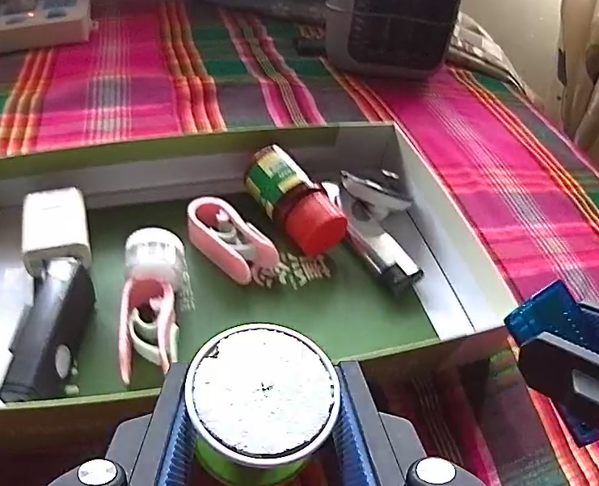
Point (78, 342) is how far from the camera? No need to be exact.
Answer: 19 centimetres.
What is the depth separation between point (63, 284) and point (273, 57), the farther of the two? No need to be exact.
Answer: 24 centimetres.
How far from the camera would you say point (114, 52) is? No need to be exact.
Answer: 40 centimetres.
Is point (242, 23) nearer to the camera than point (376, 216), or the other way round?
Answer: Point (376, 216).
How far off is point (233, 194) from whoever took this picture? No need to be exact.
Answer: 28 centimetres.
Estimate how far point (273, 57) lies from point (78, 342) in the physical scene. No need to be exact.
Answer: 33 centimetres.
